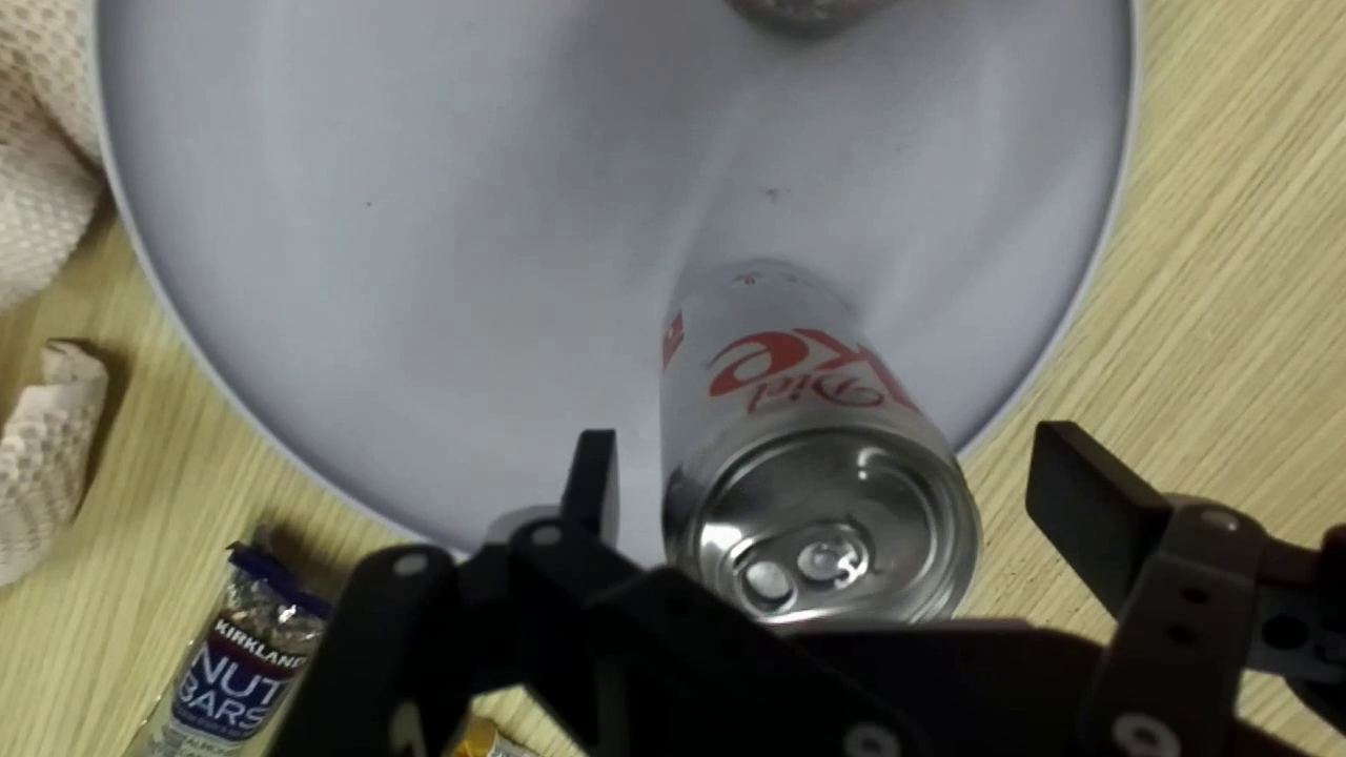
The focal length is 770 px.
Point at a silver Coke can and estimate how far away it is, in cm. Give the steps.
Pixel: (820, 508)
Endpoints: (662, 455), (938, 431)
Size in pixels = sqrt((938 - 662)^2 + (455 - 431)^2) = 277 px
Actual size ≈ 5.2 cm
Distance = focal length * actual size / size in pixels = 770 * 5.2 / 277 = 14.5 cm
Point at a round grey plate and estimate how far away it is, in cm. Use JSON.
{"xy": [432, 180], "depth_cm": 21.4}
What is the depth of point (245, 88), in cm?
20.5
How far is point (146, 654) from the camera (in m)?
0.274
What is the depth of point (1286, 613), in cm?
10.8
